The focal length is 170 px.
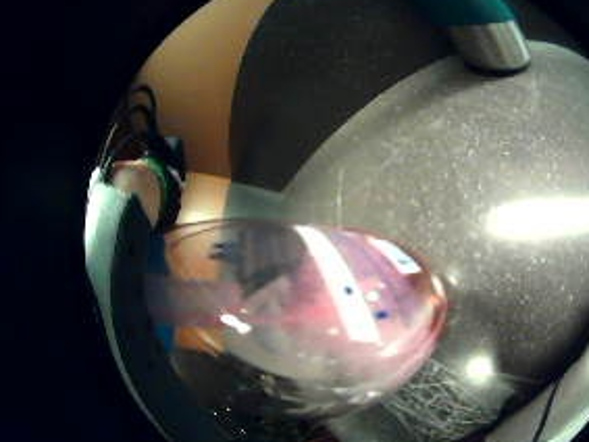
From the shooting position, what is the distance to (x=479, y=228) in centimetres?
4.4

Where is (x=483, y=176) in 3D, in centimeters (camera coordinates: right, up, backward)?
(9.0, 2.5, -4.5)

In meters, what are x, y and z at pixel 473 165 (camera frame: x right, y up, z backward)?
(0.091, 0.032, -0.051)

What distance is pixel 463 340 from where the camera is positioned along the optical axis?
3.5 cm

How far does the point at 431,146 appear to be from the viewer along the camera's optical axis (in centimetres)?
8.1

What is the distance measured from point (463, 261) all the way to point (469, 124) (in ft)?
0.293

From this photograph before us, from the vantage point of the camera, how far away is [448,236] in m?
0.059

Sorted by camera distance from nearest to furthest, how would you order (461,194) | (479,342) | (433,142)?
(479,342) → (461,194) → (433,142)

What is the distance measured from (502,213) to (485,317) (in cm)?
4.9

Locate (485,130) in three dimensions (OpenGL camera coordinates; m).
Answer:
(0.101, 0.057, -0.043)

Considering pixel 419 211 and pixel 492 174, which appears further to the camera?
pixel 419 211

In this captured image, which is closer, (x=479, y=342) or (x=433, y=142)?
(x=479, y=342)

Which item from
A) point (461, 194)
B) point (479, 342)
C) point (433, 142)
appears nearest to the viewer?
point (479, 342)

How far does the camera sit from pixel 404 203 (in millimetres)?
93

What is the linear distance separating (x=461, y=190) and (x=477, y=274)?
45 mm

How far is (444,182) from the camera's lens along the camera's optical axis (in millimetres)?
68

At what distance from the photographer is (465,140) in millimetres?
57

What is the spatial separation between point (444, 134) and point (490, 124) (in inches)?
1.37

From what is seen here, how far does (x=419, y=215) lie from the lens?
7.9 cm

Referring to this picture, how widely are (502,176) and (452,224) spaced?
0.039 meters

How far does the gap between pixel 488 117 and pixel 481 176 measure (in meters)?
0.046

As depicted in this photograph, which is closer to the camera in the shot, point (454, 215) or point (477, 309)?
point (477, 309)

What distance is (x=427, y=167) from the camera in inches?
3.23
